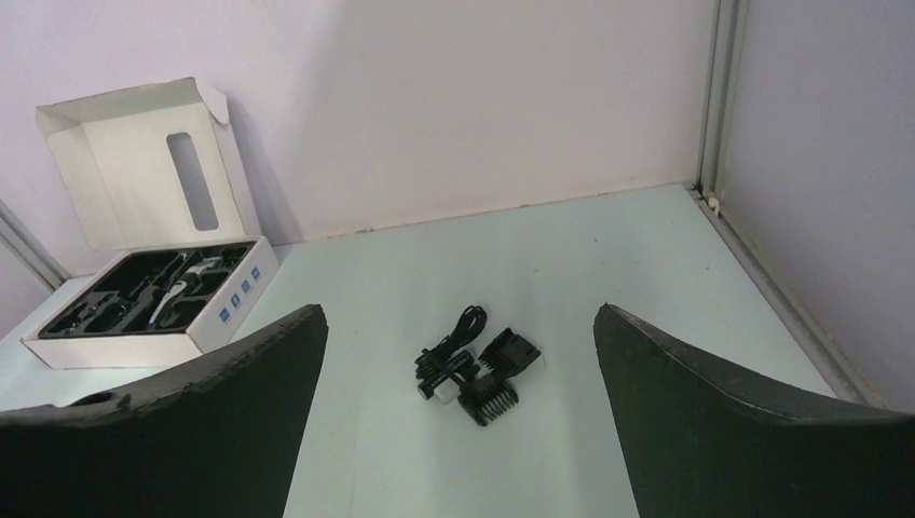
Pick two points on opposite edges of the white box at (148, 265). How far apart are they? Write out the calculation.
Real size ≈ 37.9 cm
Opposite edges: (145, 85), (151, 364)
Apparent size = √((151 - 145)² + (364 - 85)²) = 279 px
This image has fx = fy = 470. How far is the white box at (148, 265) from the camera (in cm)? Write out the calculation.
Depth = focal length · real size / apparent size = 470 · 37.9 / 279 = 63.8 cm
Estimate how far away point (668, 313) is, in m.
0.505
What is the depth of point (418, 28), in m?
0.612
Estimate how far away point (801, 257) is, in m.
0.510
